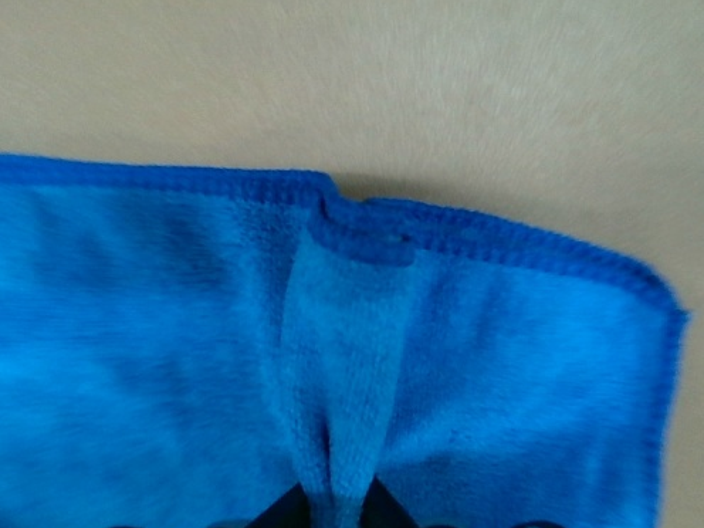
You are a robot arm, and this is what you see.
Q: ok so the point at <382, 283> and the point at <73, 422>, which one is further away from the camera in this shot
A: the point at <73, 422>
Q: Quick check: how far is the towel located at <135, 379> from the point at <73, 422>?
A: ~2.5 cm
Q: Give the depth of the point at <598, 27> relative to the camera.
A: ~14.0 cm
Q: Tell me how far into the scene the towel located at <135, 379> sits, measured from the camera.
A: ~16.0 cm
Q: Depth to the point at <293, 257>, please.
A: ~14.8 cm
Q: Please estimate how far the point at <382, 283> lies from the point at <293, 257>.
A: ~2.6 cm
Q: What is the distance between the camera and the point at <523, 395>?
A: ~15.0 cm
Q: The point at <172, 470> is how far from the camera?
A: ~16.3 cm
